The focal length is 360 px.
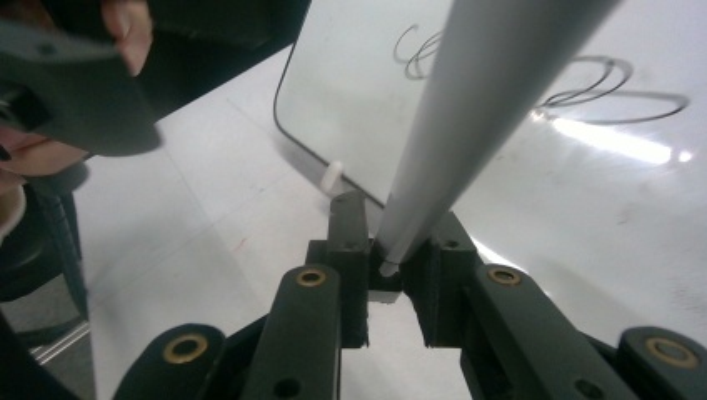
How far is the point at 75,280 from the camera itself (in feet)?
0.977

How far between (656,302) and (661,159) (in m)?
0.049

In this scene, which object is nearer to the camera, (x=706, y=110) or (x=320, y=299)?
(x=320, y=299)

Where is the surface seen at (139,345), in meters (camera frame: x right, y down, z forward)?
(-0.140, 0.096, 0.236)

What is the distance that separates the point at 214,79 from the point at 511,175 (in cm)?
47.0

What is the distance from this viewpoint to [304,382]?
47 mm

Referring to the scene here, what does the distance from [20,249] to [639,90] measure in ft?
1.396

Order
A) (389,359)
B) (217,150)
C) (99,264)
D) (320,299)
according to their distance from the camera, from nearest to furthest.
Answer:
1. (320,299)
2. (389,359)
3. (99,264)
4. (217,150)

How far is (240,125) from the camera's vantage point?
40.0 centimetres

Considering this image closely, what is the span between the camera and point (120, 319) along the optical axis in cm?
25.5

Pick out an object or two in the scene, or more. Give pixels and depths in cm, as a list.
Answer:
- barrel (476, 107): 4.1 cm

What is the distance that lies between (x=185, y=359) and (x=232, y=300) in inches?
7.77

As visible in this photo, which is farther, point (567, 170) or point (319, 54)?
point (319, 54)

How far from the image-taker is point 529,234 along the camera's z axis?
0.152 meters

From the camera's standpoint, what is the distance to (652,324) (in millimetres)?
120

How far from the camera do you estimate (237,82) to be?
0.482m

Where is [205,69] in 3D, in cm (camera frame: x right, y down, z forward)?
(-20.5, -18.2, 50.3)

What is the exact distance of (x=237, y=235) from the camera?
0.280 m
